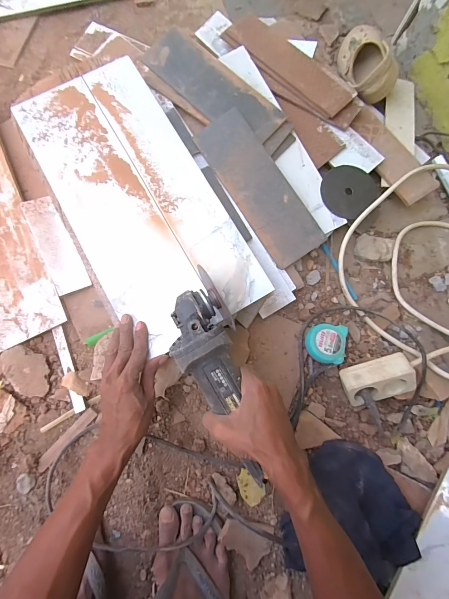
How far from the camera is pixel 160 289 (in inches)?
17.79

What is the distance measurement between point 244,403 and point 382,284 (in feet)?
1.246

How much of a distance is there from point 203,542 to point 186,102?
0.753 meters

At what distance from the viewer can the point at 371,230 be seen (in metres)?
0.595

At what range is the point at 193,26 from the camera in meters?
0.682

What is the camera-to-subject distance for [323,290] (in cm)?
56.1

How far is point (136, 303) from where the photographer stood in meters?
0.446

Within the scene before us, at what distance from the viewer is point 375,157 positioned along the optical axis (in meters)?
0.554

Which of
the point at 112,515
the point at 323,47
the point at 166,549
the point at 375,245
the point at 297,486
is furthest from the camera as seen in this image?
the point at 323,47

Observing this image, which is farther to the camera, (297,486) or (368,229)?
(368,229)

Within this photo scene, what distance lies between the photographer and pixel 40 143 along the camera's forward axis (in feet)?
1.617

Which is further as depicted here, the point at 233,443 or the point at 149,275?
the point at 149,275

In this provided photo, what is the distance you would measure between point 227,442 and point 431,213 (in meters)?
0.603

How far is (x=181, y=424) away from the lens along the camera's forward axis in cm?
50.6

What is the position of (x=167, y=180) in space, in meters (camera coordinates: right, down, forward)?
(-0.094, -0.194, 0.486)

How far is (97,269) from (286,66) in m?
0.540

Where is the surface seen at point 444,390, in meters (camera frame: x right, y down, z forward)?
(0.361, 0.150, 0.487)

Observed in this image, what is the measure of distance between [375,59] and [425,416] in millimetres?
656

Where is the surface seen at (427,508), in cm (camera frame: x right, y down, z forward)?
(29.2, 30.1, 42.6)

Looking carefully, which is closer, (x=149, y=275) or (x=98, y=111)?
(x=149, y=275)

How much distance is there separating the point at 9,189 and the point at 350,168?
64.6 cm

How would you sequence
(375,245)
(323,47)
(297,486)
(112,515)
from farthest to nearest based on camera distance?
1. (323,47)
2. (375,245)
3. (112,515)
4. (297,486)

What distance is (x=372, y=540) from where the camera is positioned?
0.407m
